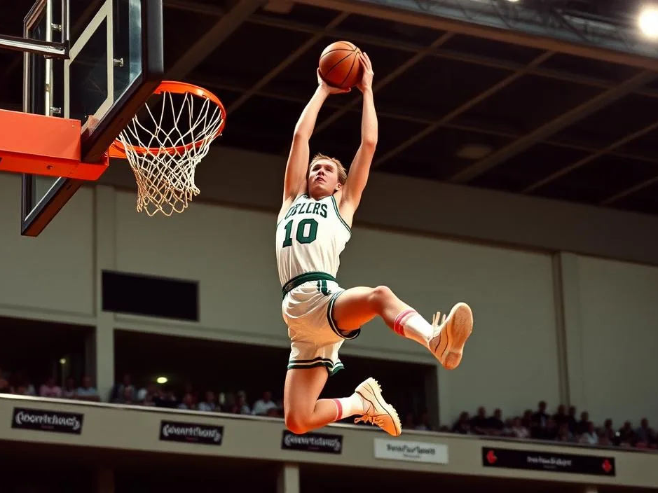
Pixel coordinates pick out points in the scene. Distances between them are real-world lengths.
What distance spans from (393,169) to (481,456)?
6.55 meters

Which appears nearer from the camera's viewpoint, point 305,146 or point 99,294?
point 305,146

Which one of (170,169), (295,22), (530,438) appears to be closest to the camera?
(170,169)

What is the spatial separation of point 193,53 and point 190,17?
0.69 meters

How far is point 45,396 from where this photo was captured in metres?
19.2

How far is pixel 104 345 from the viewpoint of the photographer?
21482 millimetres

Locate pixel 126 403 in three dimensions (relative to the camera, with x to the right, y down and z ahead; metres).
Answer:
(-3.36, 2.61, 19.91)

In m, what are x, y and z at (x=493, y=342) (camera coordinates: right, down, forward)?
(3.45, 2.02, 25.17)

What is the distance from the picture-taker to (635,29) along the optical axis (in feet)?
62.1

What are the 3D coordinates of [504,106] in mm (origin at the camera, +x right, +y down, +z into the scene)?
(3307, -2642, 22623)

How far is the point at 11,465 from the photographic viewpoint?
69.4 feet

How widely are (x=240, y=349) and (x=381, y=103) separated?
18.1ft

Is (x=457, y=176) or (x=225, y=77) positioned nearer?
(x=225, y=77)

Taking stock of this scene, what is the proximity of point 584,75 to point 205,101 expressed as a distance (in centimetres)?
1107

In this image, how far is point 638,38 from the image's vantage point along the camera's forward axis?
744 inches

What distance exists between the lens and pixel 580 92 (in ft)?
71.7

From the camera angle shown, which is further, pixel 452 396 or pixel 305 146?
pixel 452 396

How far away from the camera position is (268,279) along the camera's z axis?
23600 millimetres

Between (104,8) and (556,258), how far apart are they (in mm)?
18294

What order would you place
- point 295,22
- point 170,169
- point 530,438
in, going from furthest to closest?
1. point 530,438
2. point 295,22
3. point 170,169

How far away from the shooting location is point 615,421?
2566 cm

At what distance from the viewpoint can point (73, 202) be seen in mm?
22070

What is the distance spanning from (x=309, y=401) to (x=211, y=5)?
11.2 metres
